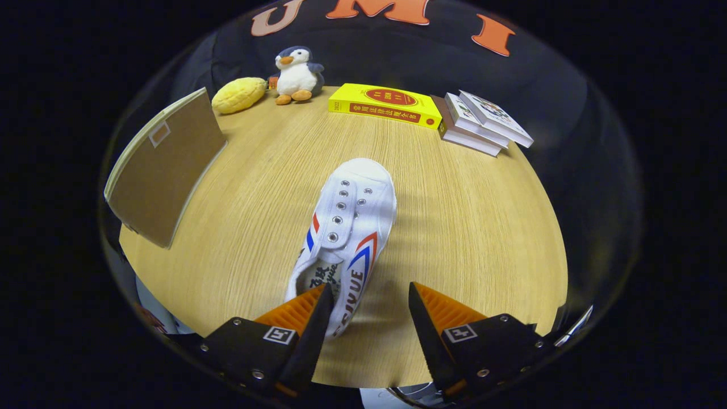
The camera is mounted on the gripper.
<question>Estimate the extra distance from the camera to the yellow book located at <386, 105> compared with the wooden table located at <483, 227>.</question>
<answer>roughly 99mm</answer>
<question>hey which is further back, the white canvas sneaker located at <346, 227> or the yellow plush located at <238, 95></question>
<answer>the yellow plush</answer>
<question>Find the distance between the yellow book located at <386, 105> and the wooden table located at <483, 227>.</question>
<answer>roughly 338mm</answer>
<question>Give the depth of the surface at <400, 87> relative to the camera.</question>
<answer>roughly 527mm</answer>
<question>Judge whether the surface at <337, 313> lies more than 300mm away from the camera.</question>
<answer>no</answer>
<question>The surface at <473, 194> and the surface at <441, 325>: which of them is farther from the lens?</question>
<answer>the surface at <473, 194></answer>
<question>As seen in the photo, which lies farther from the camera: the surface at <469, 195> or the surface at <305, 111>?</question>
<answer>the surface at <305, 111></answer>
